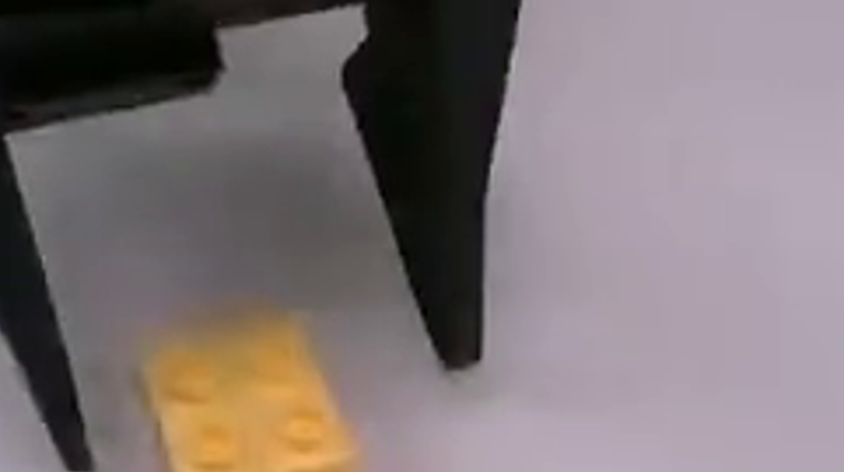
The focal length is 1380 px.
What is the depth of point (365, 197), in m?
0.319
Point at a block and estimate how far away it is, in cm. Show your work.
Location: (257, 445)
Endpoints: (166, 451), (335, 405)
Size in the image = √((335 − 166)² + (451 − 405)²) = 175 px
Real size ≈ 3.3 cm
Distance from the camera = focal length × real size / size in the image = 1380 × 3.3 / 175 = 26.0 cm
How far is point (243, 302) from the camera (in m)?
0.297
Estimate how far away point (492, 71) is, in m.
0.255
